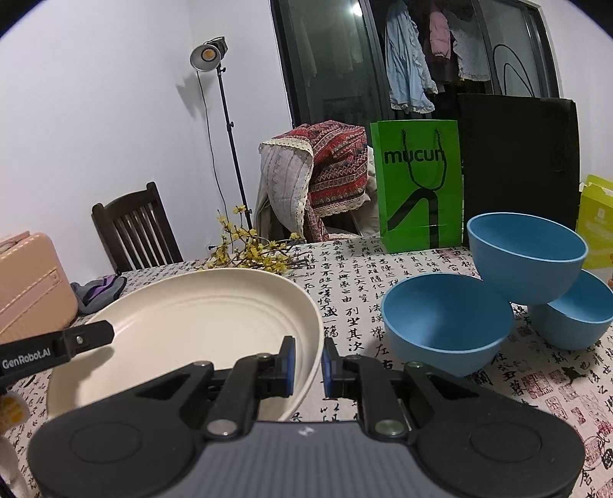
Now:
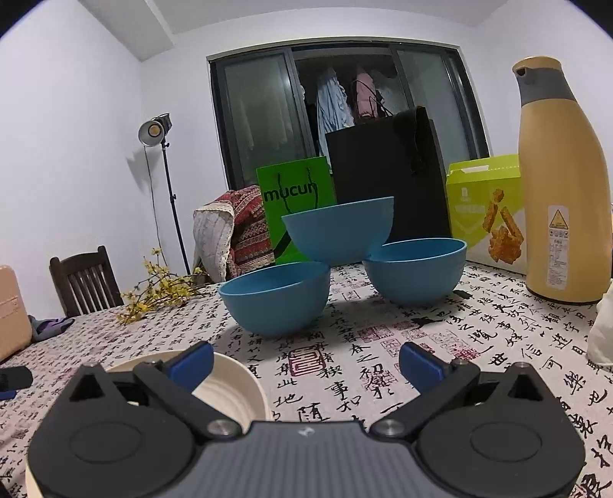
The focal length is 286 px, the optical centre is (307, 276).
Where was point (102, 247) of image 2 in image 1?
[152, 184]
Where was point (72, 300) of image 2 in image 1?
[119, 247]
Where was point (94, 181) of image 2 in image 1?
[140, 112]
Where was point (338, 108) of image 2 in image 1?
[410, 44]
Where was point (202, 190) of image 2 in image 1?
[262, 118]
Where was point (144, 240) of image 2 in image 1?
[198, 167]
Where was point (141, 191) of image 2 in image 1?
[192, 117]
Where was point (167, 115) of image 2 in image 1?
[222, 38]
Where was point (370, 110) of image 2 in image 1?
[444, 50]
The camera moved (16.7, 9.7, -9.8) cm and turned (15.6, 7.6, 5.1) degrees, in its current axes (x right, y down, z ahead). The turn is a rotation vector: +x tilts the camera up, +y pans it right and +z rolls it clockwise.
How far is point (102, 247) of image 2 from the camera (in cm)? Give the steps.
Match in image 1: (152, 184)
Lens distortion: too large to triangulate
Depth ≈ 119.1 cm
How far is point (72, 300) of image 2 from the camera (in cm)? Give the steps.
Match in image 1: (119, 247)
Lens distortion: too large to triangulate
Depth ≈ 87.2 cm
